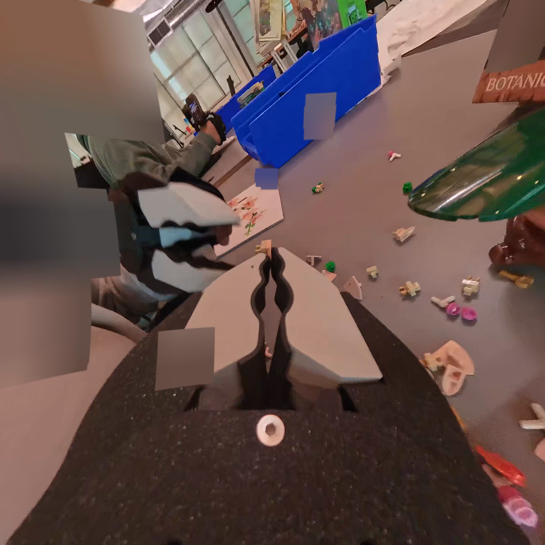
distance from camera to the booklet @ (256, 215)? Close to 402mm.
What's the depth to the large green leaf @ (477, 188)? It's about 70mm away.
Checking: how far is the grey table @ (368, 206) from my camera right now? The grey table @ (368, 206) sits about 255mm away.
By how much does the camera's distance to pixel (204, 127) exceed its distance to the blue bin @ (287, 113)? Roughly 493mm.
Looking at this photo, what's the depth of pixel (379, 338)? Close to 75mm.
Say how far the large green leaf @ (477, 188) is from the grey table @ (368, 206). Looks like 197mm.
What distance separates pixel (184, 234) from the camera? Estimated at 203mm.
